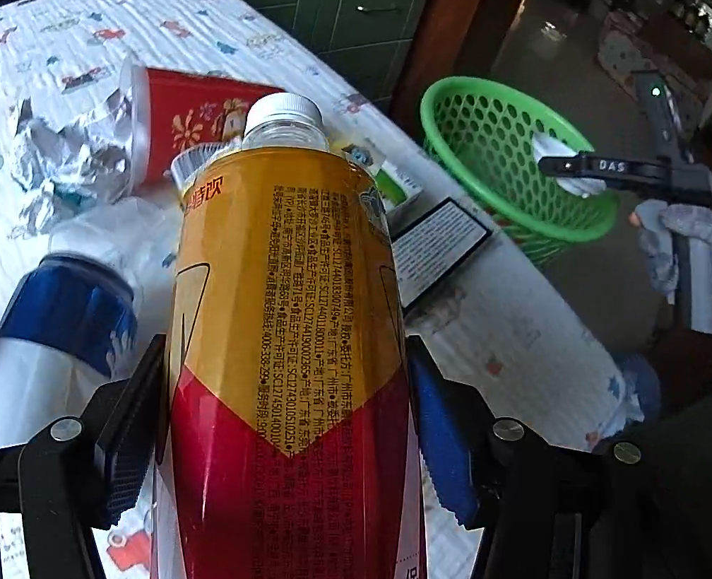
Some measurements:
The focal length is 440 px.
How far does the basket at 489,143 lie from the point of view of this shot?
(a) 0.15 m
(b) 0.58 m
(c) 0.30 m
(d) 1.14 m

b

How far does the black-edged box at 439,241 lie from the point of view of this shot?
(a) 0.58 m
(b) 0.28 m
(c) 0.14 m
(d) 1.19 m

b

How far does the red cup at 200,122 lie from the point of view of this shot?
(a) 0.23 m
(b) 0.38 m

a

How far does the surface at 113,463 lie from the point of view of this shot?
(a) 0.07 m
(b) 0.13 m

a

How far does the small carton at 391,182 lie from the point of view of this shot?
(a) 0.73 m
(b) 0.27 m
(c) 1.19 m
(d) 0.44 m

b

